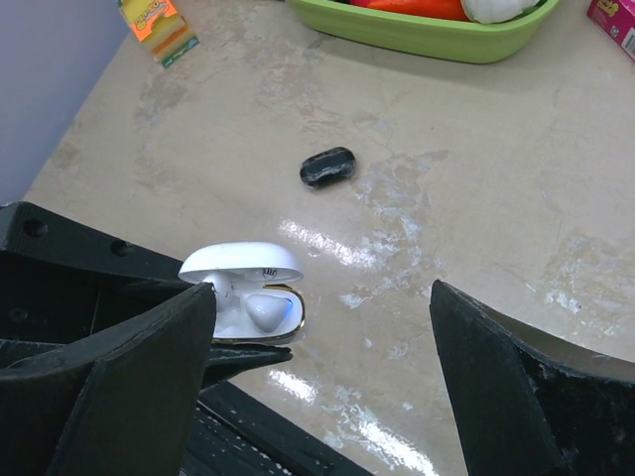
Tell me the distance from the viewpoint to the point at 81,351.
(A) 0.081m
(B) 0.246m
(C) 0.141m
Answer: (A) 0.081m
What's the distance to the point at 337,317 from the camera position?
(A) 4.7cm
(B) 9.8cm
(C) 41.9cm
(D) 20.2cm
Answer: (C) 41.9cm
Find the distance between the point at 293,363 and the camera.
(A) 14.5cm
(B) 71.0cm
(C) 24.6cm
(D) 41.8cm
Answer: (D) 41.8cm
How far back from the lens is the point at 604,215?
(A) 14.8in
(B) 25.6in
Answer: (A) 14.8in
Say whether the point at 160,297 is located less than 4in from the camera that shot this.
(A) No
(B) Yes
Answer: (A) No
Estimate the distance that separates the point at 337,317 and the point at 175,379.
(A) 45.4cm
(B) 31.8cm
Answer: (B) 31.8cm
